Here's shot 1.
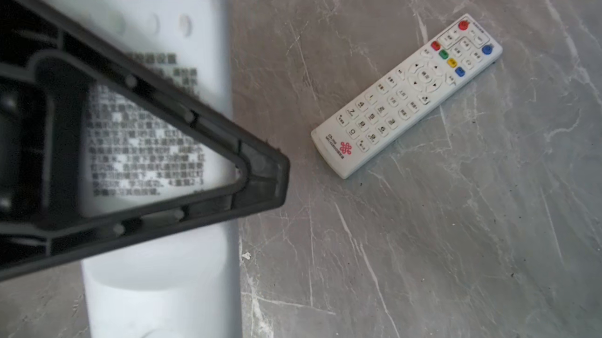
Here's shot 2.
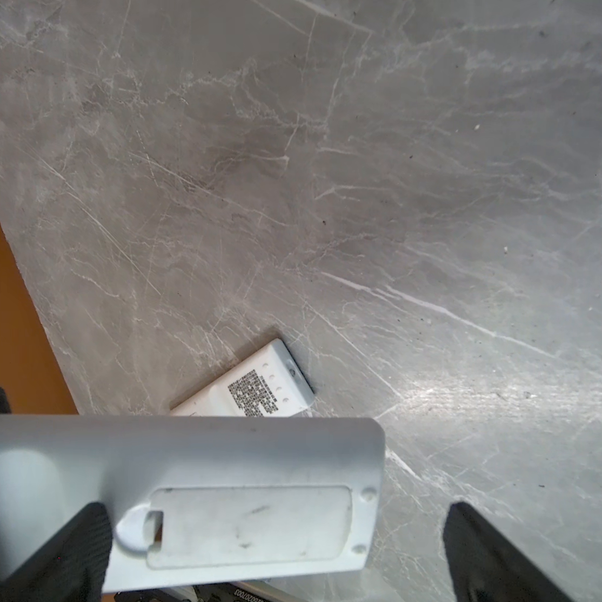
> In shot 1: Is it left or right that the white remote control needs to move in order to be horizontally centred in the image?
left
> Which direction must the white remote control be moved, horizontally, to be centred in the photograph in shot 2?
right
